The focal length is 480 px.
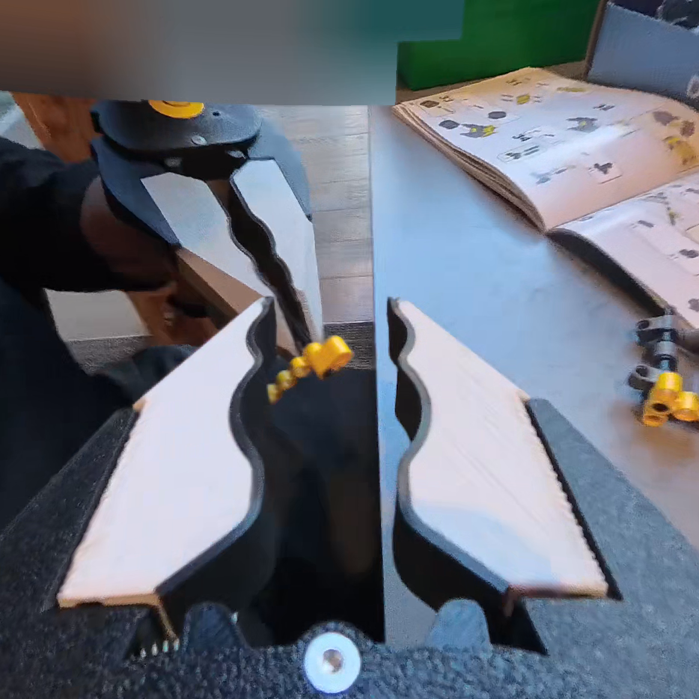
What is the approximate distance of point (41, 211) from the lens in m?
0.298

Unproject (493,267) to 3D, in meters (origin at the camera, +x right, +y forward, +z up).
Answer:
(0.076, 0.258, 0.044)

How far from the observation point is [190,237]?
192mm

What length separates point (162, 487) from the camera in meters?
0.075

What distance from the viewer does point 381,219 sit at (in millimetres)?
295

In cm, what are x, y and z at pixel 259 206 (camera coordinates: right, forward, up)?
(-4.0, 21.2, 6.3)

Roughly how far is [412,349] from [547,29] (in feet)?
1.315

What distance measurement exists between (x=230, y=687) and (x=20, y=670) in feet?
0.082

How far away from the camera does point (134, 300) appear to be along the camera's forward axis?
1010mm

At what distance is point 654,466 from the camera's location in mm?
180

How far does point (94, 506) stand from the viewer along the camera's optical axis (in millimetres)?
72

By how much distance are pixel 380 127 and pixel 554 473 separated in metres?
0.348

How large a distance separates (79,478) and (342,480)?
127 mm

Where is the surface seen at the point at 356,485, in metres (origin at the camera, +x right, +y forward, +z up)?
(0.002, 0.191, -0.054)

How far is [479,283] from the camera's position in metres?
0.251

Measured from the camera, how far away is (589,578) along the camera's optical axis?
65 millimetres

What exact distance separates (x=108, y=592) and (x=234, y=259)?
14.8 centimetres
